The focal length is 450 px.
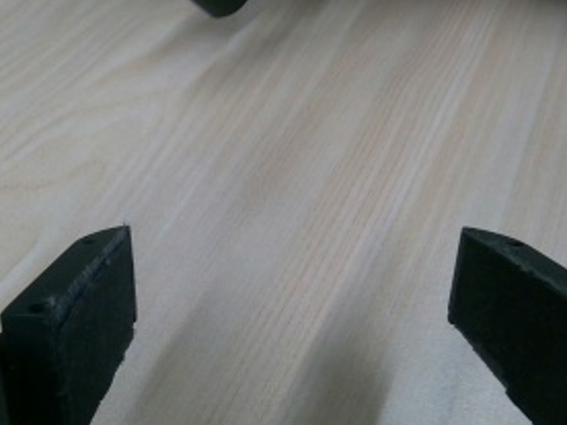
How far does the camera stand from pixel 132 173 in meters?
0.147

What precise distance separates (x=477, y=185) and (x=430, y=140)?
2.4cm

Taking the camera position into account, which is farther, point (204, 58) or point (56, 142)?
point (204, 58)

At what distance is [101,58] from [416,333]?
15.2 cm

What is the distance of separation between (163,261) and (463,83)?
0.457 feet

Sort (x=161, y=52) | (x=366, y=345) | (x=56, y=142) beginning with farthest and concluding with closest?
(x=161, y=52), (x=56, y=142), (x=366, y=345)

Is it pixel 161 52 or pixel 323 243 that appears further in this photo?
pixel 161 52

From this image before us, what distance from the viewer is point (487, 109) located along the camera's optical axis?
18.0 cm

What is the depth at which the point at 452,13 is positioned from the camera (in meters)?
0.211

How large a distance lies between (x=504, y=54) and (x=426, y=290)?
0.400 feet

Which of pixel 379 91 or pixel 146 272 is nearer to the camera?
pixel 146 272

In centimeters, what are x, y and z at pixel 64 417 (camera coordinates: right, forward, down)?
(-3.3, 6.4, 3.1)

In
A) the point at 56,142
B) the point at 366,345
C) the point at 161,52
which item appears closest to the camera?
the point at 366,345

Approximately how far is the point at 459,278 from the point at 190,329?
71 millimetres

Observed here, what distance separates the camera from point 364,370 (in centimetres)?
12.2

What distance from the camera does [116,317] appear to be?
0.082 metres

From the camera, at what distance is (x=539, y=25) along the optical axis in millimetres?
212

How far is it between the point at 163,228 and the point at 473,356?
0.098 meters

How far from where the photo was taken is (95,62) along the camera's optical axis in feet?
0.565

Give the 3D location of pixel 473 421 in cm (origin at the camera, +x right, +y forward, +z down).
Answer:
(5.0, 11.9, 5.5)

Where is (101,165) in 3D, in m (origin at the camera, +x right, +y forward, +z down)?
(-0.062, 0.147, -0.016)

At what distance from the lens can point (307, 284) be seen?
0.438 ft

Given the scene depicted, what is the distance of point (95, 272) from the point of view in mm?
75
